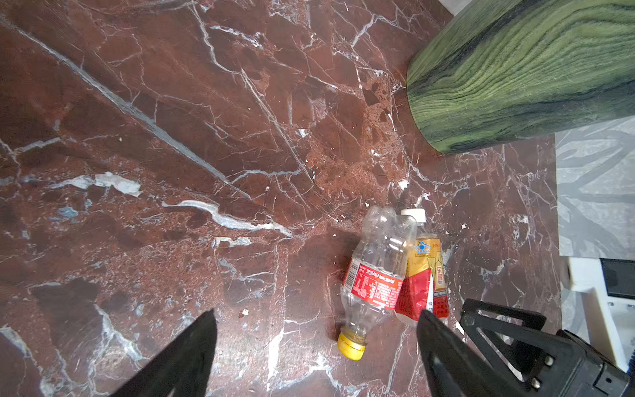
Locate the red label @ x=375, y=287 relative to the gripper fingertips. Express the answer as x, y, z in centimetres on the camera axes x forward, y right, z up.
(13.7, 6.3, -3.6)

